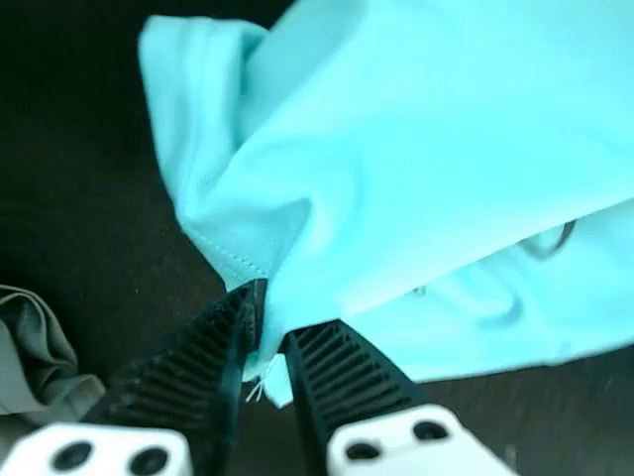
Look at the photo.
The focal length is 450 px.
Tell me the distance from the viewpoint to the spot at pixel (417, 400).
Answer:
3.4 in
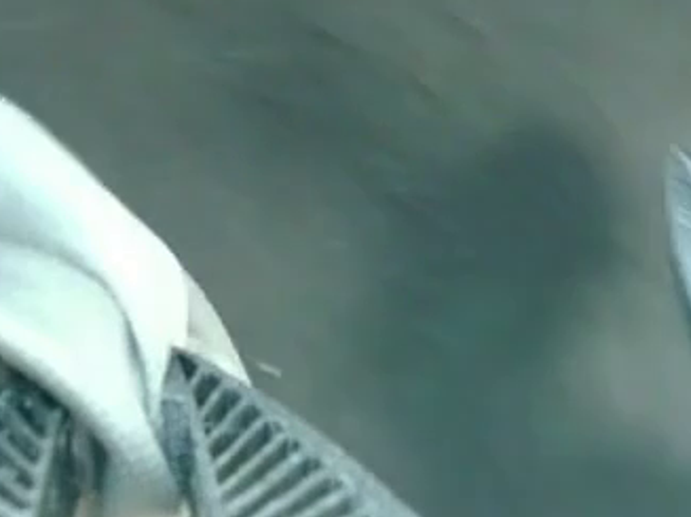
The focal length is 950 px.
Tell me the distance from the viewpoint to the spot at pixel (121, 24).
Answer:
13.5 in
